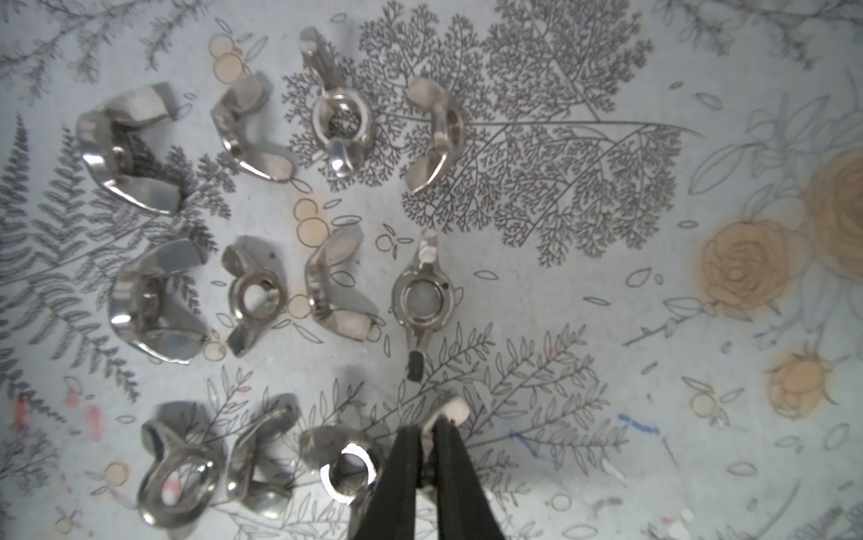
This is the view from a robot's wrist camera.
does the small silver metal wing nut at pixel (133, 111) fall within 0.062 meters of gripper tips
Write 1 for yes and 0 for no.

0

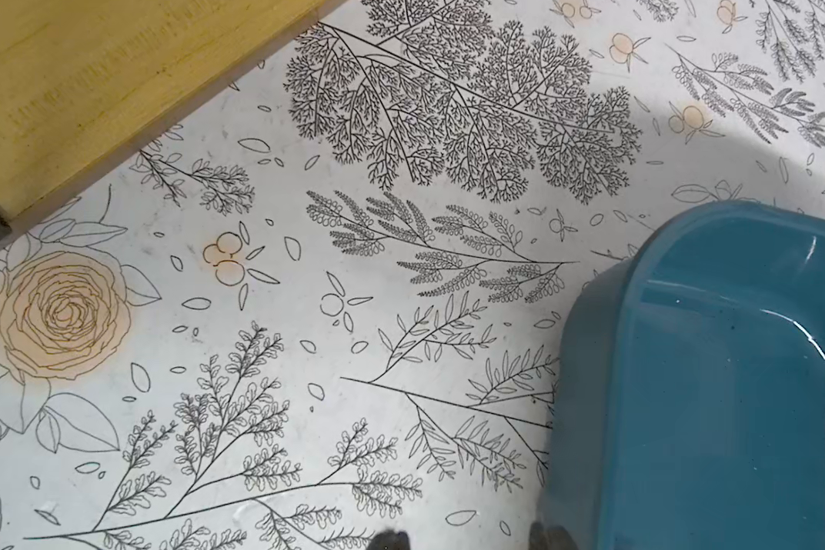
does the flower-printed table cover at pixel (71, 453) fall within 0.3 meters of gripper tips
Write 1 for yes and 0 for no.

1

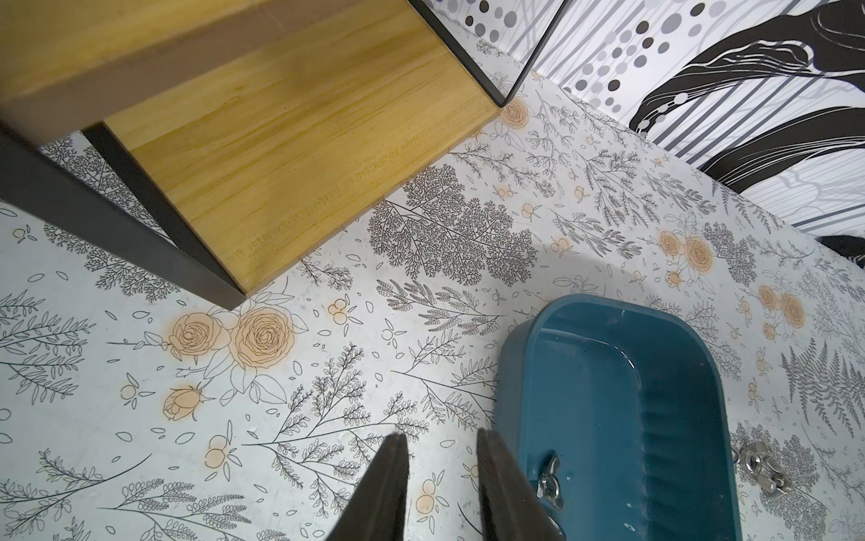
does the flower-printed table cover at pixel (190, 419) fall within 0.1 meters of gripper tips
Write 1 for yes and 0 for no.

0

